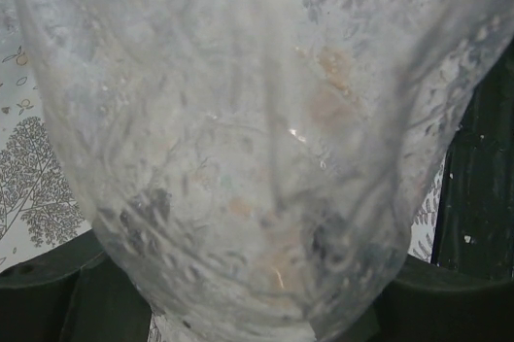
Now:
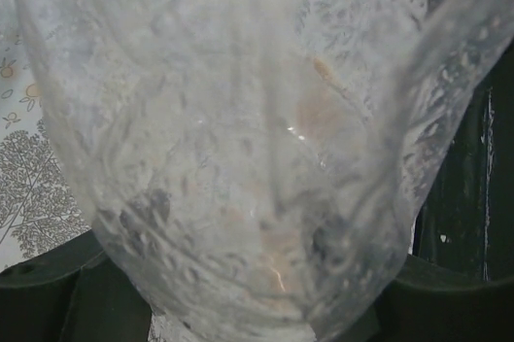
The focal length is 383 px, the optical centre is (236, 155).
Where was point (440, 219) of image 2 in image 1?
[465, 218]
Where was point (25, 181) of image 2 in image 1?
[36, 166]
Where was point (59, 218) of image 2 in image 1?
[67, 203]
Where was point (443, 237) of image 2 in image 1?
[467, 238]
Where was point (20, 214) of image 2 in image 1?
[30, 198]
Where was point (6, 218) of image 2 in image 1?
[16, 201]
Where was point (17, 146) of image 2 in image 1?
[29, 132]
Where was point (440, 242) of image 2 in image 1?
[464, 243]
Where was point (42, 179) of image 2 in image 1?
[52, 164]
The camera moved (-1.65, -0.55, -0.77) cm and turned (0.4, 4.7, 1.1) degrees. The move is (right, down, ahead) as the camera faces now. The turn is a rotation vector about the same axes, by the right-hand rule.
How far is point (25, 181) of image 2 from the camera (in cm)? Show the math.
Match in image 1: (36, 166)
Lens distortion: small
Without the rotation = (36, 166) rotated by (-0.4, -4.7, -1.1) degrees = (-6, 174)
Shift in x = -6 - 25 = -31 px
Pixels from centre = -6 - 236 = -242 px
Depth = (focal length * move right - pixels from centre * move ahead) / shift = (383 * (-1.65) - (-242) * (-0.77)) / (-31) = (-631.95 - 186.34) / (-31) = -818.29 / (-31) = 26.4 cm
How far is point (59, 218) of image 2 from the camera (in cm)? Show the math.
Match in image 1: (67, 203)
Lens distortion: small
Without the rotation = (67, 203) rotated by (-0.4, -4.7, -1.1) degrees = (29, 211)
Shift in x = 29 - 59 = -30 px
Pixels from centre = 29 - 236 = -207 px
Depth = (focal length * move right - pixels from centre * move ahead) / shift = (383 * (-1.65) - (-207) * (-0.77)) / (-30) = (-631.95 - 159.39) / (-30) = -791.34 / (-30) = 26.4 cm
